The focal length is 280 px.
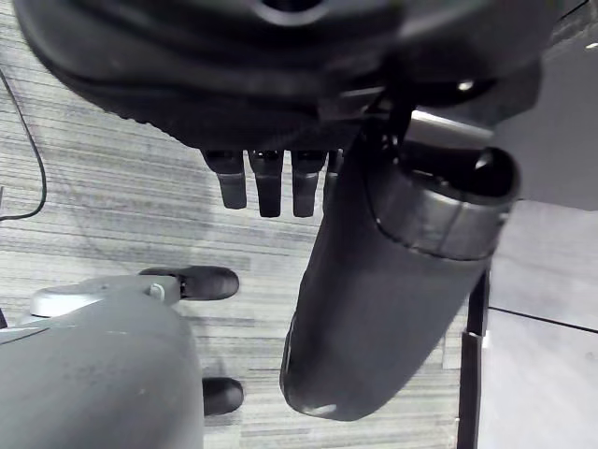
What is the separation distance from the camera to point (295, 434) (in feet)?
2.046

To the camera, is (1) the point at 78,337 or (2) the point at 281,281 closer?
(1) the point at 78,337

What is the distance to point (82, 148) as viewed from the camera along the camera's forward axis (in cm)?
53.6

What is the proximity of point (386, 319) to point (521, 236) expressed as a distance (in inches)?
29.57

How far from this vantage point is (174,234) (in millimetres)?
570

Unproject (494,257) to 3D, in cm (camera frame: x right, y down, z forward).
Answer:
(47.1, 5.4, 71.7)

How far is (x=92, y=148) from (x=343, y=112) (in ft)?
2.156

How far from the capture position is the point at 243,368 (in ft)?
1.961

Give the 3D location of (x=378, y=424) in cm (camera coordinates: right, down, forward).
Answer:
(16.5, 45.0, 67.7)

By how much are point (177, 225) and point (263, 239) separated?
0.172 meters

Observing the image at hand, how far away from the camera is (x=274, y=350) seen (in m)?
0.614

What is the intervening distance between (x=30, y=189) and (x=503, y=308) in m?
1.031

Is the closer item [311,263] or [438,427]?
[311,263]

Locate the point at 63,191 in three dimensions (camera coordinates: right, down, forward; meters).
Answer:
(-0.465, -0.085, 0.528)

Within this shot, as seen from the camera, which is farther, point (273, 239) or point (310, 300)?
point (273, 239)

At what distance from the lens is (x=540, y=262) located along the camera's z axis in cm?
60.8

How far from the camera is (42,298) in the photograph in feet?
0.982

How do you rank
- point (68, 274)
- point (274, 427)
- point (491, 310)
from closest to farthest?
point (68, 274)
point (274, 427)
point (491, 310)

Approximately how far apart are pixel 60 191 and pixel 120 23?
0.658m

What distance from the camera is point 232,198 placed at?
6.01 inches

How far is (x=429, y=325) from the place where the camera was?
0.075 meters

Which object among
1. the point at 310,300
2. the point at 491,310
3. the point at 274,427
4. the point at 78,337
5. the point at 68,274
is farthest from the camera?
the point at 491,310

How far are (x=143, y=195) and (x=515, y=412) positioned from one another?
3.017ft
